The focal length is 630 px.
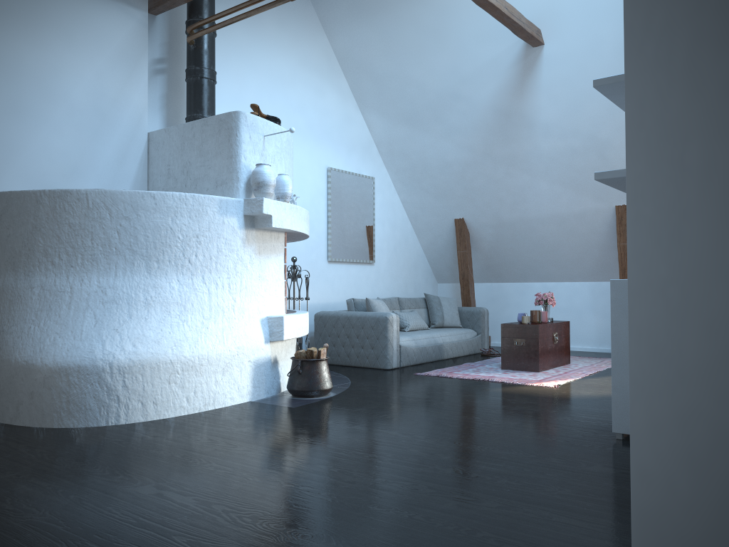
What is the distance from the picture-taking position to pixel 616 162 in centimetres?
731

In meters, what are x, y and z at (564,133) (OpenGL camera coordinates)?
(2.33, 1.63, -7.38)

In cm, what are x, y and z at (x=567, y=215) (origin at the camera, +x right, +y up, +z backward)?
(260, 74, -810)

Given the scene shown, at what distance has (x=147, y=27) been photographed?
5.75 metres

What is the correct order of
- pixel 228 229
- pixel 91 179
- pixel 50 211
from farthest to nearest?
pixel 91 179 > pixel 228 229 > pixel 50 211

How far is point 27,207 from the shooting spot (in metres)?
4.51

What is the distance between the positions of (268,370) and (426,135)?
4388mm

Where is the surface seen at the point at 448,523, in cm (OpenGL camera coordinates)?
(31, -93, -234)

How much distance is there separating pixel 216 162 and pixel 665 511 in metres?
4.37

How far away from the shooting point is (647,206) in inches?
64.3

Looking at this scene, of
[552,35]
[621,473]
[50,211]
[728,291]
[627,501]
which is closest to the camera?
[728,291]

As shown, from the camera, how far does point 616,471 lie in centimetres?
300

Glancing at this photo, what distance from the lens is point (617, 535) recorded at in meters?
2.23

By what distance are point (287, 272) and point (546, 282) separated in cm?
392

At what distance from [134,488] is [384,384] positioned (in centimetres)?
323

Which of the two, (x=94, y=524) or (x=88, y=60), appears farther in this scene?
(x=88, y=60)

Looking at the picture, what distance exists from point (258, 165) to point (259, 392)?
1.81 meters

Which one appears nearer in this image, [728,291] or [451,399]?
[728,291]

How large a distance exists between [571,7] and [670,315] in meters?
5.80

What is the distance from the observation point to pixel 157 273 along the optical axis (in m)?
4.56

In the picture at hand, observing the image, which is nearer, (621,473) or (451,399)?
(621,473)

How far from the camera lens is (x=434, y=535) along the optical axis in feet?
7.32

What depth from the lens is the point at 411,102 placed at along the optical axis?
8.09 metres
